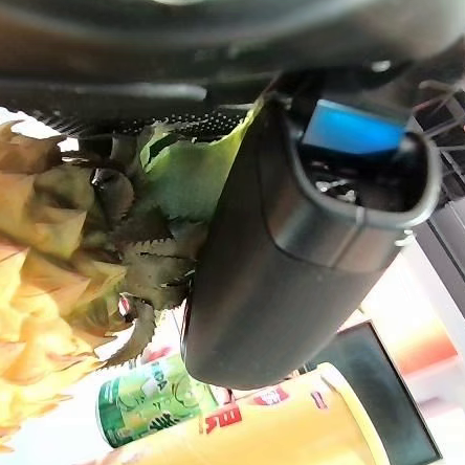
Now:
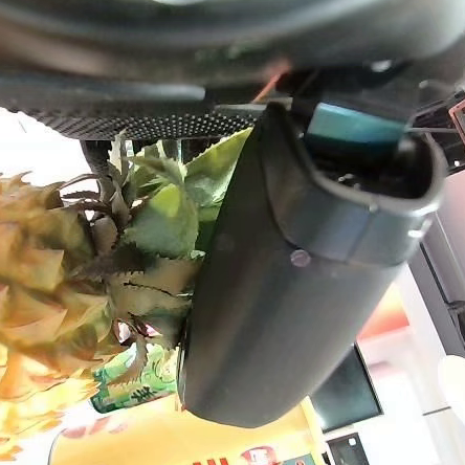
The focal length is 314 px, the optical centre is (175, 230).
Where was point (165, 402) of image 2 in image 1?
[188, 426]
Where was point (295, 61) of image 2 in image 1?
on the gripper
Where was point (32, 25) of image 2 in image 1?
on the gripper
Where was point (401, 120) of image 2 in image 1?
on the gripper
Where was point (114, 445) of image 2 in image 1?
out of view
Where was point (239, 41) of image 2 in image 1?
on the gripper
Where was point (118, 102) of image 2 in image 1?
on the gripper
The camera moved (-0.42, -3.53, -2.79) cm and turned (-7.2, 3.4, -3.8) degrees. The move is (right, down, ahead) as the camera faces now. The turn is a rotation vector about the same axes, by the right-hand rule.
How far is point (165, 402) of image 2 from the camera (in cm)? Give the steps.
Same point in image 1: (188, 426)
Lens distortion: small
With the camera's turn undone = (188, 426) rotated by (7.2, -3.4, 3.8) degrees = (158, 375)
Disparity in y = 375 - 402 = -27 px
Pixels from centre = 375 - 230 = 145 px
Depth = (focal length * move down - pixels from centre * move ahead) / disparity = (314 * (-3.53) - 145 * (-2.79)) / (-27) = (-1108.42 - (-404.55)) / (-27) = -703.87 / (-27) = 26.1 cm
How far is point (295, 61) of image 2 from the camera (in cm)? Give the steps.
Same point in image 1: it moves with the camera, so can't triangulate
Depth by eye ≈ 4.9 cm
